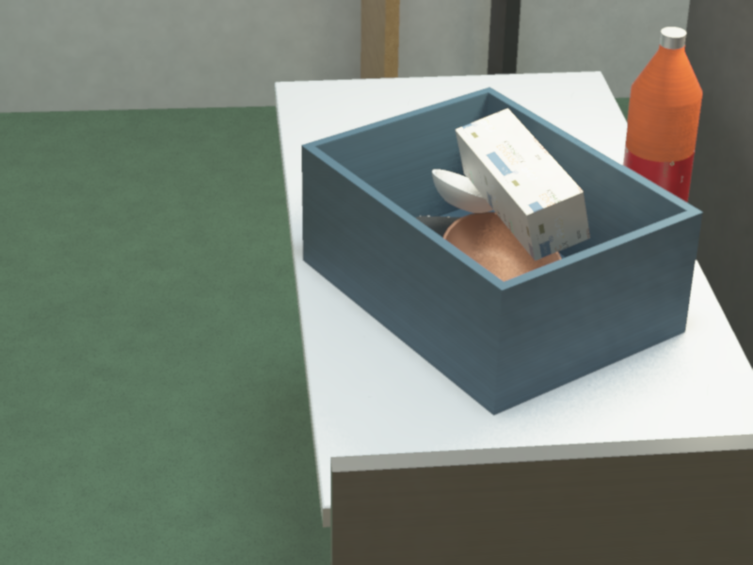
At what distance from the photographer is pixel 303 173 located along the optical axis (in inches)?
79.78

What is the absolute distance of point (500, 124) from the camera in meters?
1.996

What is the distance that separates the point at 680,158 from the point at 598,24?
233.5cm

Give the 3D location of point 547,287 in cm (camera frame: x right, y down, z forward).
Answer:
(18.9, 0.6, 177.8)

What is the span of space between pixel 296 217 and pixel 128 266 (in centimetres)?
152.6

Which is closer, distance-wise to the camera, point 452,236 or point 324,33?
point 452,236

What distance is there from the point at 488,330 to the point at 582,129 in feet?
2.380

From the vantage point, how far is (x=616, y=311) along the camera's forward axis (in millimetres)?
1872

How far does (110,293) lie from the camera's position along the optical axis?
11.656 feet

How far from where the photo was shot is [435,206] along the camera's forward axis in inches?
85.88

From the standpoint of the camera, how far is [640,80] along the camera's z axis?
78.59 inches

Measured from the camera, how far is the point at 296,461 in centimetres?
306.9

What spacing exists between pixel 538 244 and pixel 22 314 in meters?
1.863

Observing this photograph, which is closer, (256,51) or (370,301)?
(370,301)

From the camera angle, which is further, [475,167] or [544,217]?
[475,167]

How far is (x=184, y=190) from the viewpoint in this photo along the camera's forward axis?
12.932 feet

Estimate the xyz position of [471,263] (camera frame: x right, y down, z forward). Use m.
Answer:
(0.105, -0.021, 1.780)

